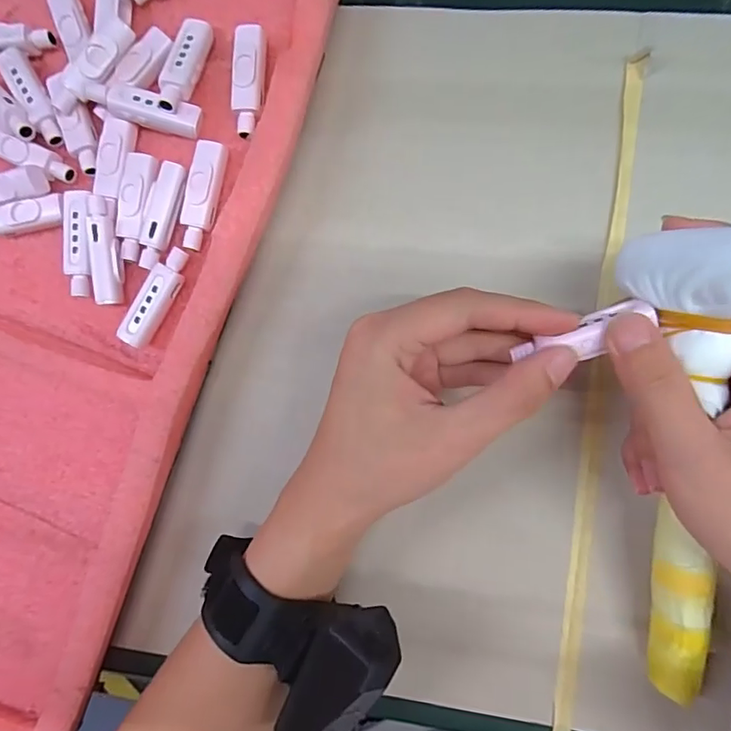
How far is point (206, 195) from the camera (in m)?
0.273
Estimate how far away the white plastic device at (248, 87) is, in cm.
28.0
